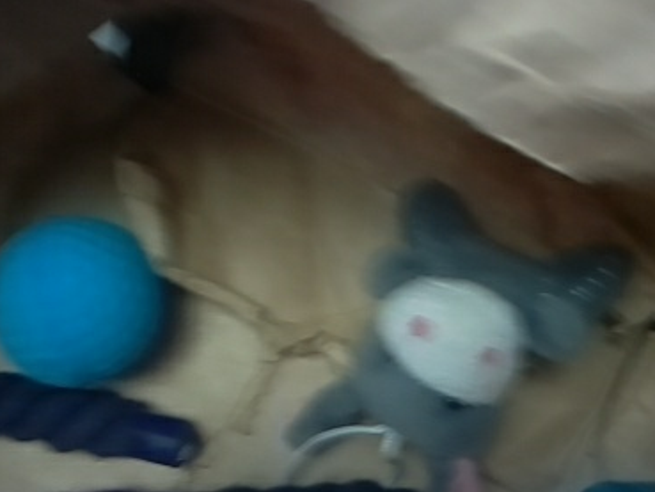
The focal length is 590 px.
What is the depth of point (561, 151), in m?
0.07
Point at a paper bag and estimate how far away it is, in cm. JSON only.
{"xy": [581, 39], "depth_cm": 6.4}
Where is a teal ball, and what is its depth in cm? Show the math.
Position in the image: (70, 301)
Edge pixels: (75, 219), (75, 386)
Size in pixels = 386 - 219 = 167 px
Real size: about 4.0 cm
Depth = focal length * real size / size in pixels = 590 * 4.0 / 167 = 14.1 cm
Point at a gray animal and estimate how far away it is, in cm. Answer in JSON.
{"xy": [465, 341], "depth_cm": 11.8}
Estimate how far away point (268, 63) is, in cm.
15.3
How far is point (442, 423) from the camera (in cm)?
12.7
